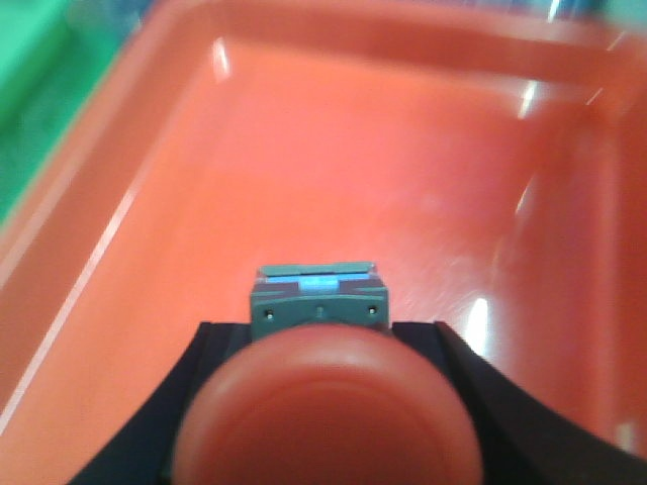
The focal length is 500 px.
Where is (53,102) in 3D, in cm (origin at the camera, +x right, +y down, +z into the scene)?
(-14.7, -6.7, 27.5)

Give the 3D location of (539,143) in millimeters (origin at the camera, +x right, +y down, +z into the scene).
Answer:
(103, -39, 239)

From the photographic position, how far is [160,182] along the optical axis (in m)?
0.240

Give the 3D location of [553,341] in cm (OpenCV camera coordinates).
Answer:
(8.9, 4.4, 19.3)

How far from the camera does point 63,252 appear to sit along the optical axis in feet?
0.683

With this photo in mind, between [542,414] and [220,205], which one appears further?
[220,205]

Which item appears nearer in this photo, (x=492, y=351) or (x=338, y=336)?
(x=338, y=336)

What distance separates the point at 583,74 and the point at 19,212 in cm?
25.8

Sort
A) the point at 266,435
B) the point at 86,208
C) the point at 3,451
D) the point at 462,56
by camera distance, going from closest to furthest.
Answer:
the point at 266,435 < the point at 3,451 < the point at 86,208 < the point at 462,56

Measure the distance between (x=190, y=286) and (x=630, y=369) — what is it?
0.561 ft

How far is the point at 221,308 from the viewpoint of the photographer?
207 millimetres

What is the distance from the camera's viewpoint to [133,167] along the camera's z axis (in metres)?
0.237

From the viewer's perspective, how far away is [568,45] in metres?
0.234

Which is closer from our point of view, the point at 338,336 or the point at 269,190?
the point at 338,336

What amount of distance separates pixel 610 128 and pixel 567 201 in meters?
0.048

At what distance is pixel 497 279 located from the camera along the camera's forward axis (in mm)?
208

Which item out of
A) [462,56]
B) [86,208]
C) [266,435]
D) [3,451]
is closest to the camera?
[266,435]

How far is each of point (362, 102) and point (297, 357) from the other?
0.199 meters

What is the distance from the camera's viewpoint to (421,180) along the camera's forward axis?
0.233 metres

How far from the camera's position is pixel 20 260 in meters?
0.194

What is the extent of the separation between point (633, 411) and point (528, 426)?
126 mm

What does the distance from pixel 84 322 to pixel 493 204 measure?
0.183 metres

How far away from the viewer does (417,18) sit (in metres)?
0.246
